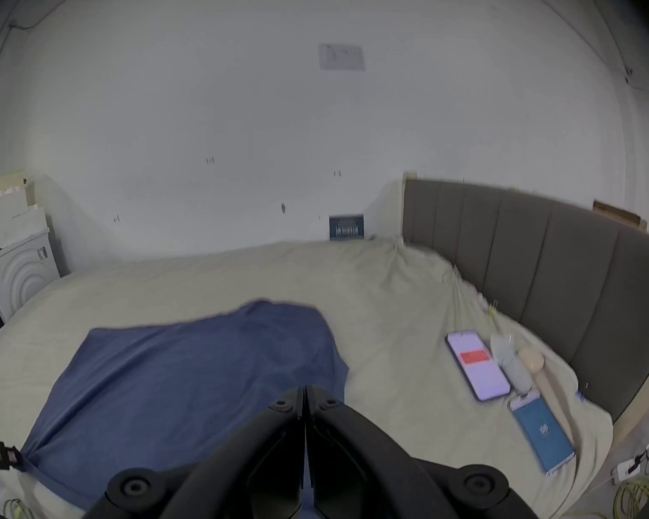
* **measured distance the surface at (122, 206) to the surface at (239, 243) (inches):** 29.2
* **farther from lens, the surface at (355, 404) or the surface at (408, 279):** surface at (408, 279)
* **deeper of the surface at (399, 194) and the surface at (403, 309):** surface at (399, 194)
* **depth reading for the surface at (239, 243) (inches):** 46.3
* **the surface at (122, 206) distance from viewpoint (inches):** 39.7
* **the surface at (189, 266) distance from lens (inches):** 35.9
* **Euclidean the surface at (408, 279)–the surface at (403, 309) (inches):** 6.5
